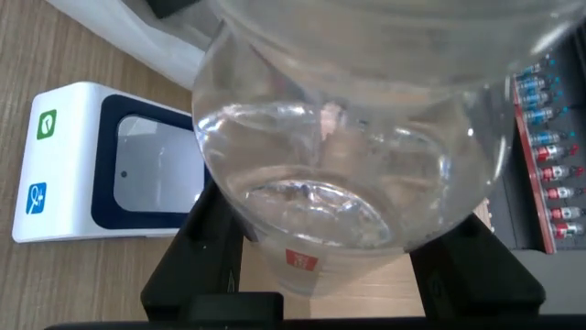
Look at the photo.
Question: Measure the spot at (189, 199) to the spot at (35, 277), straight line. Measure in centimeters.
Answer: About 10.3 centimeters.

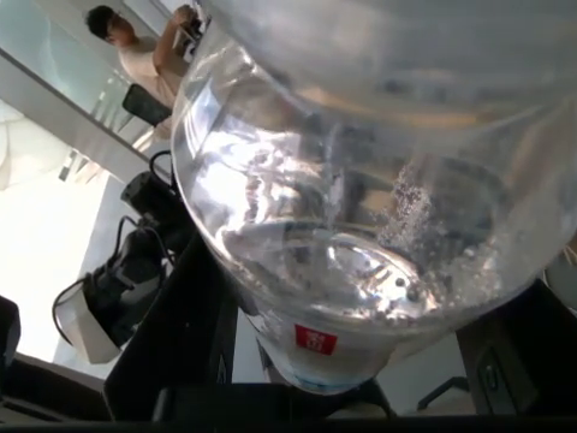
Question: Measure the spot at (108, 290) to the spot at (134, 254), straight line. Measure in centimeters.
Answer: About 7.8 centimeters.

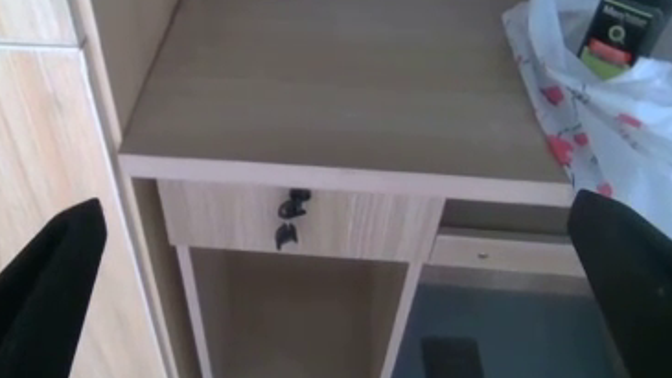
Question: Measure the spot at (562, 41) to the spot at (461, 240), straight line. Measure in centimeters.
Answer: About 21.8 centimeters.

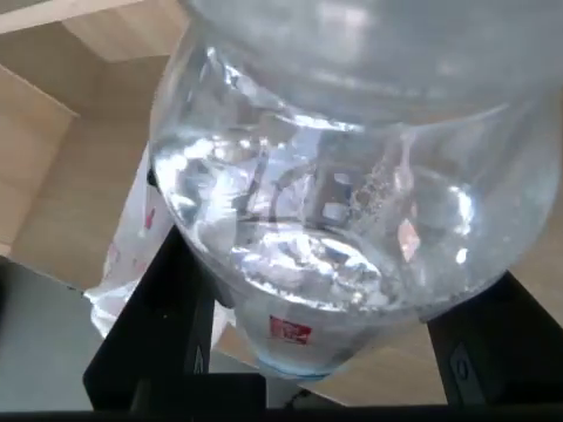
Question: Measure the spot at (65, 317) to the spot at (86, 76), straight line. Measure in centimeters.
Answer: About 114.5 centimeters.

